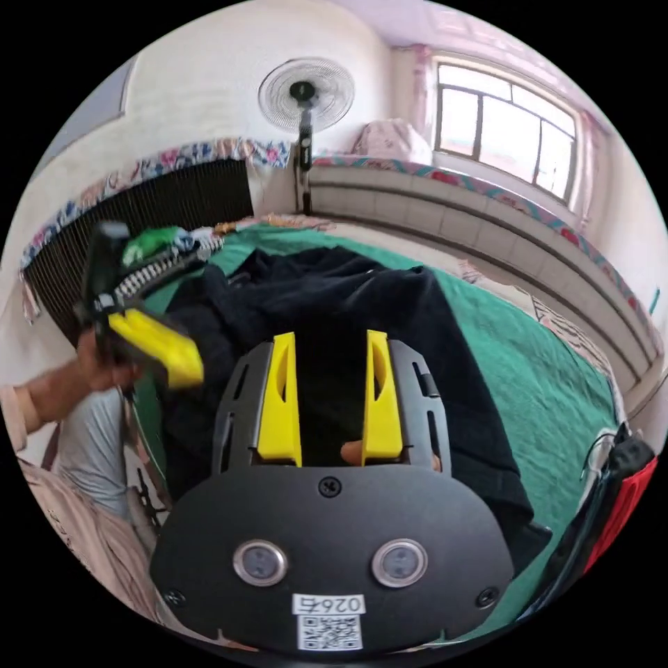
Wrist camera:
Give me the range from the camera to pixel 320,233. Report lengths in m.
That's 0.721 metres.
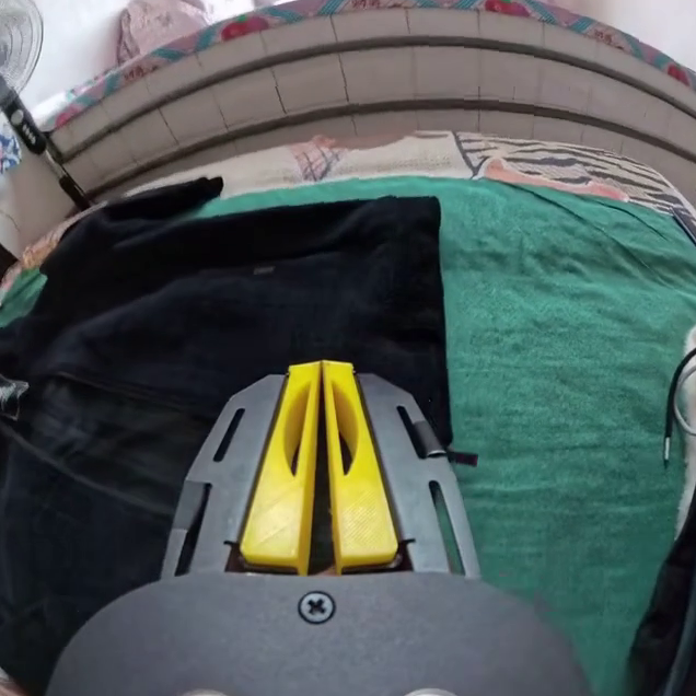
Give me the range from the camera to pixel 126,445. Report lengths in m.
That's 0.256 metres.
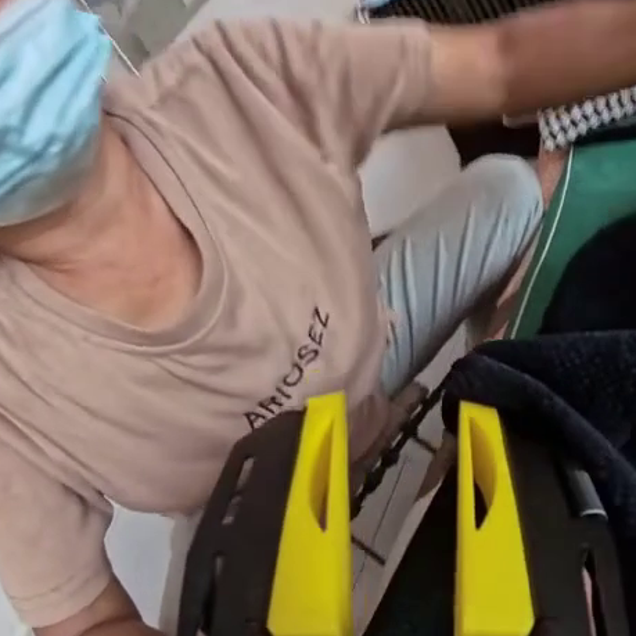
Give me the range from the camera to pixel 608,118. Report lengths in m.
That's 0.500 metres.
